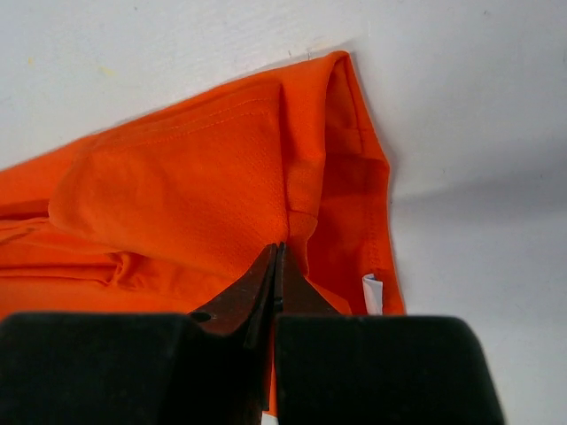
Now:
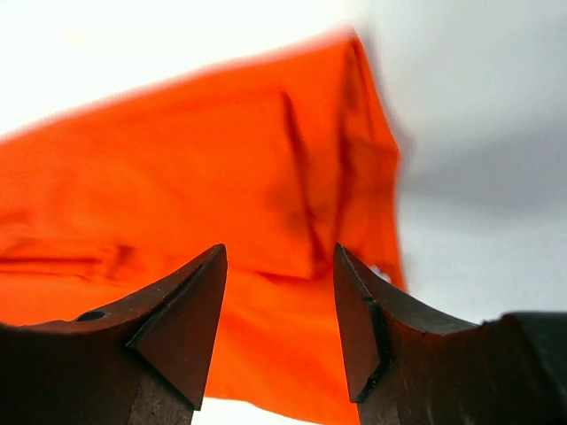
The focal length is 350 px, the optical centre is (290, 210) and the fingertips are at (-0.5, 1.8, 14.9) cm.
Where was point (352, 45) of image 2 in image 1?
[341, 62]
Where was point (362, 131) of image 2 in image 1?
[351, 144]
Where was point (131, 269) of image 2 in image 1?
[143, 274]
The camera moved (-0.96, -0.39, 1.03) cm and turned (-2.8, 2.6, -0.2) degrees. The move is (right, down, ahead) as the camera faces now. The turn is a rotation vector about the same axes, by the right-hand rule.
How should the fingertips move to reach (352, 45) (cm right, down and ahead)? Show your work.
Match in image 1: (341, 62)
Lens distortion: small
Without the rotation = (341, 62) rotated by (2.8, -2.6, 0.2) degrees = (326, 42)
Parallax in x = 326 - 352 = -26 px
Pixels from centre = 326 - 290 = 36 px
Depth = (focal length · move right - pixels from centre · move ahead) / parallax = (350 · (-0.96) - 36 · 1.03) / (-26) = (-336 - 37.08) / (-26) = -373.08 / (-26) = 14.3 cm
Right of the camera = (x - centre x) · depth / focal length = (352 - 290) · 14.3 / 350 = 2.5 cm
Down from the camera = (y - centre y) · depth / focal length = (45 - 210) · 14.3 / 350 = -6.7 cm
From the fingertips = (right, down, depth) - fingertips = (2.5, -6.7, 14.3) - (-0.5, 1.8, 14.9) = (3.0, -8.5, -0.6) cm
Would the fingertips close on that exact spot? no
